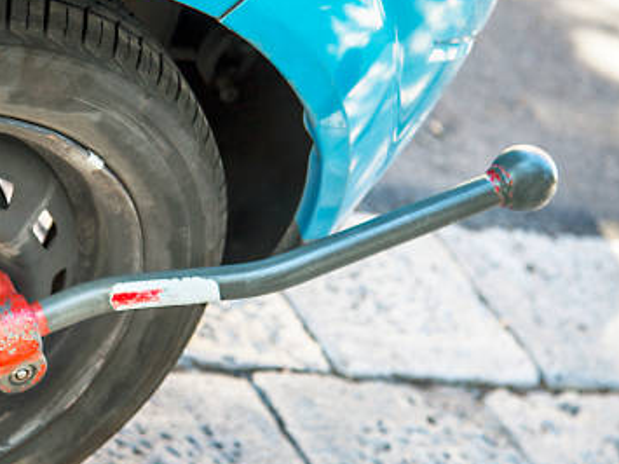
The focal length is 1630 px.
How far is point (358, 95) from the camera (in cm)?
119.7
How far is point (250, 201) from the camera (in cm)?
138.0
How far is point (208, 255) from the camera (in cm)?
125.8
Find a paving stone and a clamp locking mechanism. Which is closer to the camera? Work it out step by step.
Paving stone: pixel (410, 321), depth ≈ 175.2 cm
Clamp locking mechanism: pixel (190, 286), depth ≈ 118.1 cm
Comparison: 118.1 < 175.2
Closer to the camera: clamp locking mechanism
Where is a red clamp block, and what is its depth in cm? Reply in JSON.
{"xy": [6, 330], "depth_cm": 114.4}
